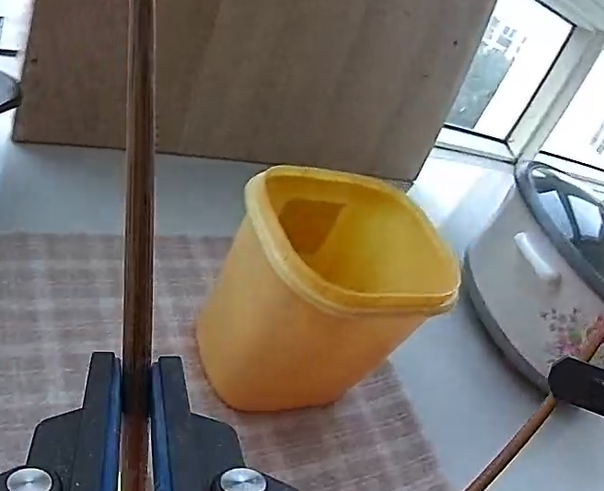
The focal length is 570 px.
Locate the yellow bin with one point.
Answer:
(323, 292)

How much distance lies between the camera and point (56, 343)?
35.4 cm

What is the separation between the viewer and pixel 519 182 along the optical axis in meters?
0.58

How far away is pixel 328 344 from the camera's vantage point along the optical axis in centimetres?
34.0

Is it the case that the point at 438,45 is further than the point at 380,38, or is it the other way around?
the point at 438,45

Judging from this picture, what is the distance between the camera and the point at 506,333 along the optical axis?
0.58m

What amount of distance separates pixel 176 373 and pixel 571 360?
0.627ft

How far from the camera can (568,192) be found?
639 mm

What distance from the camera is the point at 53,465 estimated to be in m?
0.08

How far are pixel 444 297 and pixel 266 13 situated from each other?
1.118 feet

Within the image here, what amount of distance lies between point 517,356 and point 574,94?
0.68 meters

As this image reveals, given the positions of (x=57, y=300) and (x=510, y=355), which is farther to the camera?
(x=510, y=355)

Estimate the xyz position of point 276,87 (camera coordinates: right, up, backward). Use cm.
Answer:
(-2.3, 16.8, -59.8)

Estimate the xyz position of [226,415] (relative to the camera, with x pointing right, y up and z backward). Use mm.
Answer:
(-49, -119, -383)

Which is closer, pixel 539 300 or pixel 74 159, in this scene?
pixel 74 159

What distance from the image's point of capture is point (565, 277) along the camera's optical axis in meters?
0.52

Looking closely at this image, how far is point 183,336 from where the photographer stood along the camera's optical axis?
0.41 metres

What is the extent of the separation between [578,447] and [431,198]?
15.71 inches
